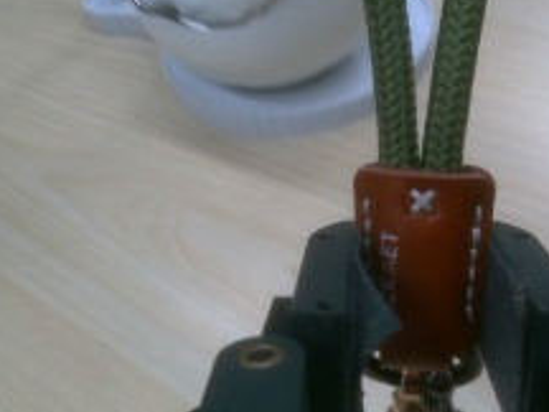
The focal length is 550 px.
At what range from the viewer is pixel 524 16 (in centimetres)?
34.0

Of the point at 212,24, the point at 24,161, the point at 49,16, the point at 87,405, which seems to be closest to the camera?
the point at 87,405

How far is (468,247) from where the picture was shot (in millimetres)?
77

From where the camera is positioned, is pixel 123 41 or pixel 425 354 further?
pixel 123 41

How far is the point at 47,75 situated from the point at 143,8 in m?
0.14

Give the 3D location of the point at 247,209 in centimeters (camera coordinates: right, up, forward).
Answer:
(-1.2, -0.2, 27.9)

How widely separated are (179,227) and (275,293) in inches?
2.60

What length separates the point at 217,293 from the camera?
250 millimetres

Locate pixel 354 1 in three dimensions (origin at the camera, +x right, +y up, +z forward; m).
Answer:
(0.039, 0.096, 0.261)

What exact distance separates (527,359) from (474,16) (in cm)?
4.5

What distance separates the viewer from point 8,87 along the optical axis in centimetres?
39.5

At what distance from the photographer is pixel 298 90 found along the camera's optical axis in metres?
0.31

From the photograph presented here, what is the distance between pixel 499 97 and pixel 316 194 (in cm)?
11.8

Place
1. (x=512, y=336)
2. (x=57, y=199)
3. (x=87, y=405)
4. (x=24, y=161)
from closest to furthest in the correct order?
(x=512, y=336) < (x=87, y=405) < (x=57, y=199) < (x=24, y=161)

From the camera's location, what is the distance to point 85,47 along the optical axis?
1.351 ft

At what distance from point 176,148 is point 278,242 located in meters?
0.10

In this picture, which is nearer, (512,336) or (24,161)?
(512,336)

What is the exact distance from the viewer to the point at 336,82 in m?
0.31

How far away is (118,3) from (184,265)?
0.23 meters

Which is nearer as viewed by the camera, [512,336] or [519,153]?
[512,336]

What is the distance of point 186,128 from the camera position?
330 millimetres

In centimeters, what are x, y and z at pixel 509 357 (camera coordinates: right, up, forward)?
(3.1, -2.0, 6.9)

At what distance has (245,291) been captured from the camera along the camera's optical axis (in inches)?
9.75
